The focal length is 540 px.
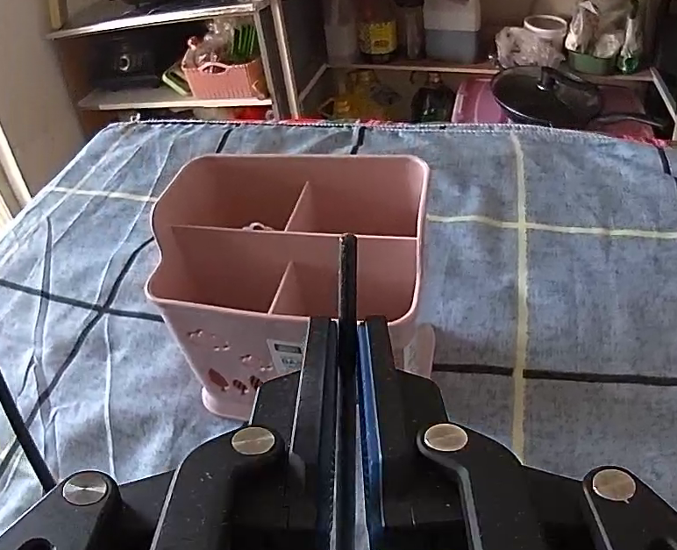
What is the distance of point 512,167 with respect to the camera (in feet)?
1.65

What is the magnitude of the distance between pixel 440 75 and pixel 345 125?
3.502 ft

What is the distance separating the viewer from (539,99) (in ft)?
3.94

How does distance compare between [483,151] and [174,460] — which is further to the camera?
[483,151]

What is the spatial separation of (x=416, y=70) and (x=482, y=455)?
1625 mm

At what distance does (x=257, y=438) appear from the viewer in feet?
0.26

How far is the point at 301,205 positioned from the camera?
1.008 feet

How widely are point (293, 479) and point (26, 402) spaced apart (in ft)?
1.24

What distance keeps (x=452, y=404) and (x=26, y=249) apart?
446 mm

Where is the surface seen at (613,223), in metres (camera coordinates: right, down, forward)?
(0.242, -0.039, 0.431)

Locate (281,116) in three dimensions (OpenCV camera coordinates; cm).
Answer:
(-15.3, -41.8, 138.1)

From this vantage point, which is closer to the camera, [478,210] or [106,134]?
[478,210]

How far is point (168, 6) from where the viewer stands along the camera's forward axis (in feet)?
4.01

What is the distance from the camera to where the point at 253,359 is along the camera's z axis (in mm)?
298

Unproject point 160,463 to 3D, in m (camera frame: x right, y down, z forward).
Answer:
(-0.114, 0.125, 0.323)

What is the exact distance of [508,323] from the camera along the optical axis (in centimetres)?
36.9

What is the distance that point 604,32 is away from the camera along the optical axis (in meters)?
1.26

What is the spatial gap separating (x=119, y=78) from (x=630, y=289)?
5.231 feet

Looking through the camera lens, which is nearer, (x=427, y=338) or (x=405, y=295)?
(x=405, y=295)

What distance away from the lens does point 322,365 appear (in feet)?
0.32

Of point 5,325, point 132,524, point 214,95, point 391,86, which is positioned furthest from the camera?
point 391,86

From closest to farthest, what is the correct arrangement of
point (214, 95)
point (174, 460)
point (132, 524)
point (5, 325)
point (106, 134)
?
point (132, 524) → point (174, 460) → point (5, 325) → point (106, 134) → point (214, 95)

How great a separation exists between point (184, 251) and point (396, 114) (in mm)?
1477
